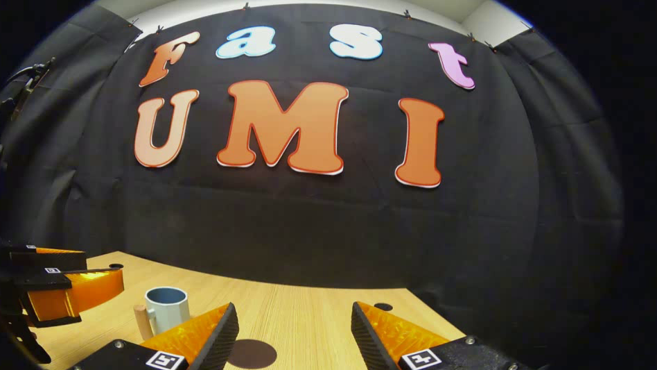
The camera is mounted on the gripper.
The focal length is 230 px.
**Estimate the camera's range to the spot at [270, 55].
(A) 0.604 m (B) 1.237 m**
(A)

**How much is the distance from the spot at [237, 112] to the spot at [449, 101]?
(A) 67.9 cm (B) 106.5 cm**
(A)

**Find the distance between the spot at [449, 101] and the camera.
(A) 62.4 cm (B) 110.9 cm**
(A)

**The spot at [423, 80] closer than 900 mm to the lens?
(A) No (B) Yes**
(B)

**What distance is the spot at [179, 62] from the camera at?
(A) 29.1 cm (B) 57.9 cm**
(B)

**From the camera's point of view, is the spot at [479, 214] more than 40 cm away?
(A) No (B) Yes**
(B)

